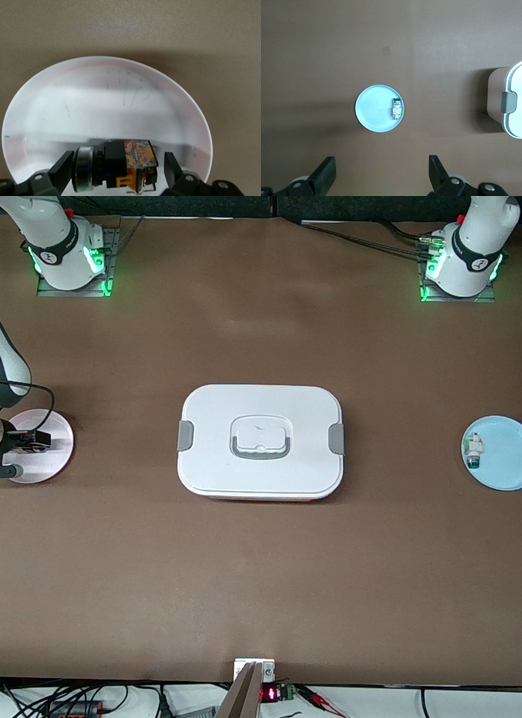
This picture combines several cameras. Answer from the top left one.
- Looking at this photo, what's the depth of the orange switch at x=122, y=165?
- It's 12.2 cm away.
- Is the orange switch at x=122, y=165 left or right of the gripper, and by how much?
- From here, 0.3 cm to the right.
